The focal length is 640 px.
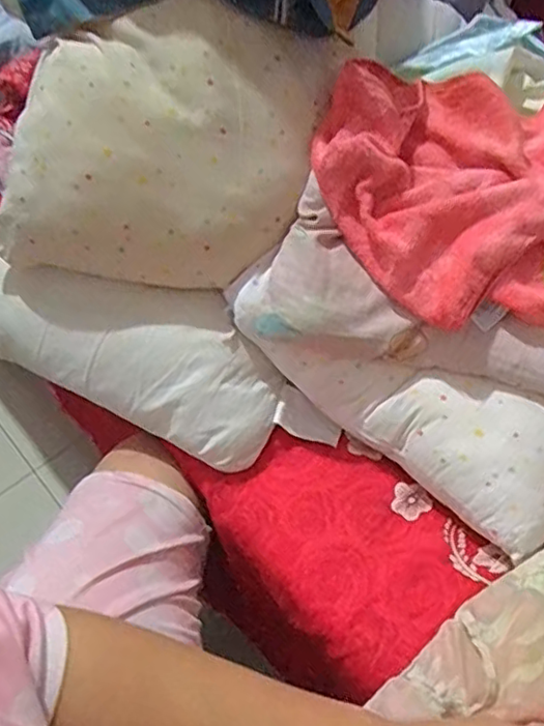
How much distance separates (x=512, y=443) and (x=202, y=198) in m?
0.37

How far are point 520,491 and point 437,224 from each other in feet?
0.84

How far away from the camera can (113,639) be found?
368 mm

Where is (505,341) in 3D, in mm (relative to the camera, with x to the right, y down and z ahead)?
(216, -20, 591)

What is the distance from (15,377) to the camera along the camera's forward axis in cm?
117.7

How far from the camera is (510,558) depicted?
0.59m

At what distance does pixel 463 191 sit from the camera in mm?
589

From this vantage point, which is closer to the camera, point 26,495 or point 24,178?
point 24,178

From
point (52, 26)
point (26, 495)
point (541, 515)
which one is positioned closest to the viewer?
point (541, 515)

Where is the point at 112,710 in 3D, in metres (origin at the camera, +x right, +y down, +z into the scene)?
(-0.084, 0.184, 0.340)

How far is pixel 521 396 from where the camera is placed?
1.988 feet

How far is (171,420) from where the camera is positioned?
0.66 metres

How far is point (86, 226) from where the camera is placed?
2.054ft

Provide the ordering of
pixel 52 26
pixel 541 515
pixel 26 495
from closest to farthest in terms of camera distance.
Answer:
pixel 541 515 < pixel 52 26 < pixel 26 495

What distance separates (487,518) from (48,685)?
0.40 m

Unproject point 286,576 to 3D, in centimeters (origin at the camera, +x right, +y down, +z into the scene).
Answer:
(1.4, 20.7, 62.1)

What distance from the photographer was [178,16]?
608 millimetres

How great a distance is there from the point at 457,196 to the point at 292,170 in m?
0.16

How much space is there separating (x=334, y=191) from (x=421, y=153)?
0.11 metres

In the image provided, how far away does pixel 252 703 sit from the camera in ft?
1.19

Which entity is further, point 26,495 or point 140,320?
point 26,495

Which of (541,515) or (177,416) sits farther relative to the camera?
(177,416)

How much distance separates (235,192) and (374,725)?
0.46m
